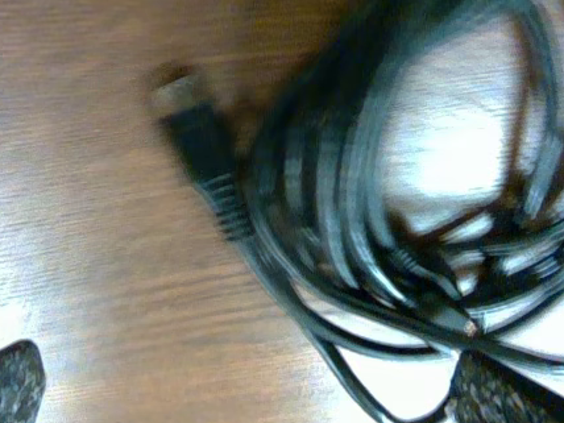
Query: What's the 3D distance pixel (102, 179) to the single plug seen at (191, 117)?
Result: 32 mm
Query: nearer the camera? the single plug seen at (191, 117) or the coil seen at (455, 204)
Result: the single plug
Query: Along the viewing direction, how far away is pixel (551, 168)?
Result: 147 mm
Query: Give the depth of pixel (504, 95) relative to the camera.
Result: 130 mm
